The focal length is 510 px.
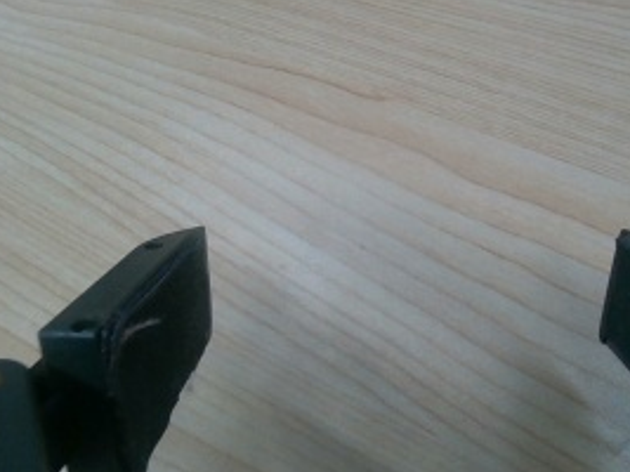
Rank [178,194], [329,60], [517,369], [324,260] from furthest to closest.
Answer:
[329,60] > [178,194] > [324,260] > [517,369]

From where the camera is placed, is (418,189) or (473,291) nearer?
(473,291)

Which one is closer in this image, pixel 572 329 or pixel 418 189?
pixel 572 329

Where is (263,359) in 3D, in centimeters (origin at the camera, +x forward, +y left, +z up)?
(12.1, 1.2, -2.9)

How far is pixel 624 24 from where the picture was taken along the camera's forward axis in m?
0.175

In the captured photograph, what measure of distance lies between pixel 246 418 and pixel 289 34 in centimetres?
14.2

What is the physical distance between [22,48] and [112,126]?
0.071 metres

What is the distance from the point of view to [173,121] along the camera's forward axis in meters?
0.174

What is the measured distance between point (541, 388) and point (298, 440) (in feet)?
0.175

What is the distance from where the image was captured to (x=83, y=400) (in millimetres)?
66

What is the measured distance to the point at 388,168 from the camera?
5.87 inches

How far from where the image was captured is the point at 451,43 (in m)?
0.179

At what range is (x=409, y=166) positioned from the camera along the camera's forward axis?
5.86 inches

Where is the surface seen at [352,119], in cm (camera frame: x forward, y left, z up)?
(16.3, -1.2, 3.7)

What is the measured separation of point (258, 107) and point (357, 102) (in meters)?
0.033

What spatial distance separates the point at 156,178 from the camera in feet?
0.522

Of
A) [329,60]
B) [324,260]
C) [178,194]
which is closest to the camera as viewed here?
[324,260]

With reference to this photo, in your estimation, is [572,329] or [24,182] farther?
[24,182]

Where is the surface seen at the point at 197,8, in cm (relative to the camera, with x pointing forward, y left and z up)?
(21.3, 4.8, 9.3)

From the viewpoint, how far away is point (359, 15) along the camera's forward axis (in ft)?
0.643

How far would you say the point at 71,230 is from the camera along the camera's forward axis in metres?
0.152

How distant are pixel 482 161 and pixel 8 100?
0.167m

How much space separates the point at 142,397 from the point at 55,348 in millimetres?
14
